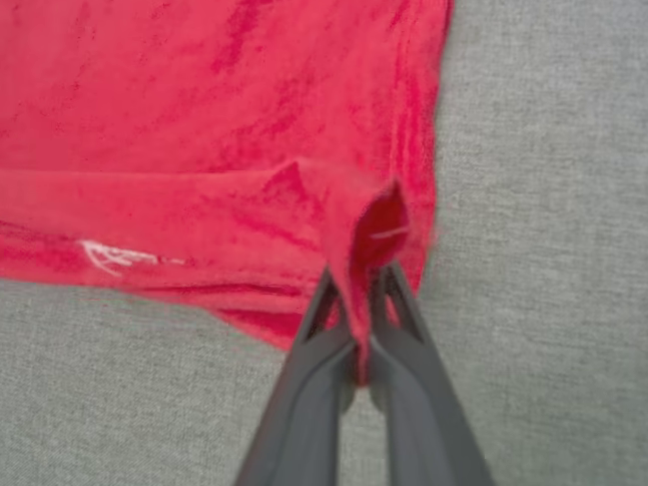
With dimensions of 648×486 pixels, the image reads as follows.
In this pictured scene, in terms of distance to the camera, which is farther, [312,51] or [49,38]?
[49,38]

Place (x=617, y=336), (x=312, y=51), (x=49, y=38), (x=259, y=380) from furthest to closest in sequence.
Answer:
(x=49, y=38) → (x=312, y=51) → (x=259, y=380) → (x=617, y=336)

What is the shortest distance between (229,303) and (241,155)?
0.185 ft

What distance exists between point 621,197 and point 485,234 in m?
0.044

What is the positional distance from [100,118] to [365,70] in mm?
112

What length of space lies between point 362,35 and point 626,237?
120 mm

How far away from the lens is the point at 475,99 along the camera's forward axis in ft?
0.563

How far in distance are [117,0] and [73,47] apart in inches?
1.18

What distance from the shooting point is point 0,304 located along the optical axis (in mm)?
201

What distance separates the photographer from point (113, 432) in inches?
6.93

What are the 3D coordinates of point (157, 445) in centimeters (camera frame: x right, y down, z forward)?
(-5.7, 6.9, 17.0)

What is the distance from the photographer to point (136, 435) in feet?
0.569

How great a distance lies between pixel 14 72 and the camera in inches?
8.98

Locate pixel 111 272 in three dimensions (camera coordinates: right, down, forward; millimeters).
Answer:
(-76, 10, 180)

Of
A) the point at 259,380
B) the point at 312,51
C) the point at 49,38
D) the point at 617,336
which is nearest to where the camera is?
the point at 617,336

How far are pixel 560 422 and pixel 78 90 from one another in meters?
0.224

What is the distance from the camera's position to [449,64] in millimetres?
179

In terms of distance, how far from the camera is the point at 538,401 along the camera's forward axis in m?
0.142

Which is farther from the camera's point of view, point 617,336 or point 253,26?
point 253,26

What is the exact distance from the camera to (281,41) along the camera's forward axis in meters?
0.198

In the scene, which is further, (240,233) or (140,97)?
(140,97)

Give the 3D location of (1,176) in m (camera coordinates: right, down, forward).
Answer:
(-0.126, -0.026, 0.197)

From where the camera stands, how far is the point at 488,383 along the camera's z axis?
14.7 centimetres
